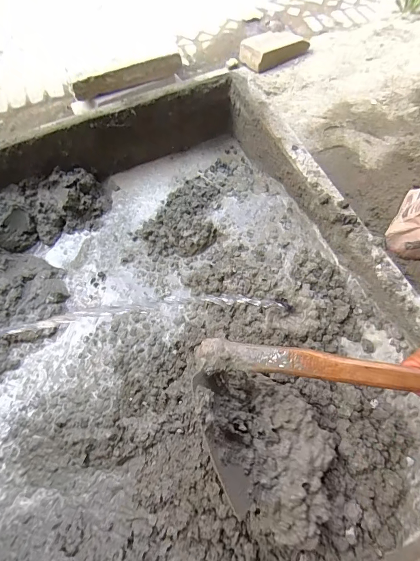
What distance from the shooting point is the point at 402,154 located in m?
1.366

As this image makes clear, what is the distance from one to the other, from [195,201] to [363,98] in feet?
3.692

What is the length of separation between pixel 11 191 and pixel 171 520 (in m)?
1.053

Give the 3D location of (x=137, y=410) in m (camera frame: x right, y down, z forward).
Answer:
(-0.177, 0.319, 0.795)

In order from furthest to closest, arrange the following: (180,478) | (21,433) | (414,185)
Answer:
(414,185)
(21,433)
(180,478)

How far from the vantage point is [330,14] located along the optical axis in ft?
7.069

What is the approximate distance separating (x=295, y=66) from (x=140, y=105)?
1.253m

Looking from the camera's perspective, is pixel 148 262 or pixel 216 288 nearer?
pixel 216 288

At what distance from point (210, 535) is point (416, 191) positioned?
1.272 metres

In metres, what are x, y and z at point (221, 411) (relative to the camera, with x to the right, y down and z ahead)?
(0.022, 0.234, 0.582)

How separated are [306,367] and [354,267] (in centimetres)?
37.6

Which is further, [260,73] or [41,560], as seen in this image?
[260,73]

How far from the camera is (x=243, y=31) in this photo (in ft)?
7.067

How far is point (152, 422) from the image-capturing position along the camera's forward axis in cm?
75.1

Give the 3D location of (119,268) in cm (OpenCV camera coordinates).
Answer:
(-28.4, -3.7, 101.4)

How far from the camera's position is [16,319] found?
90.9 centimetres

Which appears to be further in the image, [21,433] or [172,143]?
[172,143]

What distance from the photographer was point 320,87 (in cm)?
171.8

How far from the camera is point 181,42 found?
2.082m

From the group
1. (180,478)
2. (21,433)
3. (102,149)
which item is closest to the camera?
(180,478)

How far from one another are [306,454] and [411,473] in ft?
0.744

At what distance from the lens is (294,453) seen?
1.891 ft

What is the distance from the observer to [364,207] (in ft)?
4.219
